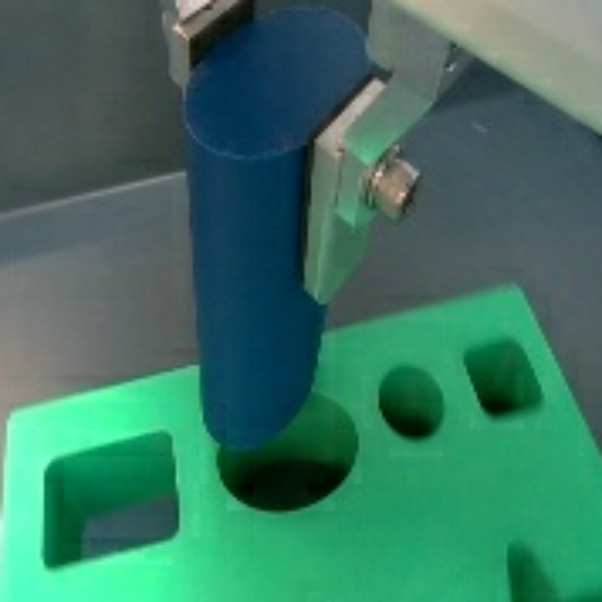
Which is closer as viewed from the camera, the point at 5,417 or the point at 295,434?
the point at 295,434

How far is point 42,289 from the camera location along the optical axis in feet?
1.000

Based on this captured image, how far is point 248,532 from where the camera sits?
0.193m

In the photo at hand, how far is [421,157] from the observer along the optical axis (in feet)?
1.192

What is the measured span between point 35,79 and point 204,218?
233mm

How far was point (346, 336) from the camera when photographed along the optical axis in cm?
23.5

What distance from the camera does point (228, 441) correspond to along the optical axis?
0.605 ft

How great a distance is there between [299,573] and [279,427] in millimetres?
41

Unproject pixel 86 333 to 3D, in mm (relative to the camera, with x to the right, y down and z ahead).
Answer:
(-123, 14, 291)

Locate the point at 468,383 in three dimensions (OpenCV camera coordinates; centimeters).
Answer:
(6.9, 2.6, 22.6)

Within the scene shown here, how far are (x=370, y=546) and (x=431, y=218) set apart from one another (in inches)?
7.36

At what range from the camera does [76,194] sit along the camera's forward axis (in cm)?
34.1

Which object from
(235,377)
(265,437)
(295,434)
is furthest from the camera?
(295,434)

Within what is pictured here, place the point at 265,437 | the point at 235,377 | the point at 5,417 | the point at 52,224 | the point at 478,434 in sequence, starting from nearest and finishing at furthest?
the point at 235,377 < the point at 265,437 < the point at 478,434 < the point at 5,417 < the point at 52,224

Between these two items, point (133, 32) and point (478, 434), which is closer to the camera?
point (478, 434)

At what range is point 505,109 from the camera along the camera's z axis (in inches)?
15.23

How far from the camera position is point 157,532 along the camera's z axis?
0.782 ft

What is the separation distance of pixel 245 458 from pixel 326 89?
0.148 m

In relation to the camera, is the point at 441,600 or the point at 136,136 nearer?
the point at 441,600

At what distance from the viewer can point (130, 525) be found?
0.786 feet

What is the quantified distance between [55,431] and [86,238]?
140 millimetres

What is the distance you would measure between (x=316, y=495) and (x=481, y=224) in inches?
6.71

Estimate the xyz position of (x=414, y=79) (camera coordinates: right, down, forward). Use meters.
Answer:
(0.021, -0.031, 0.102)
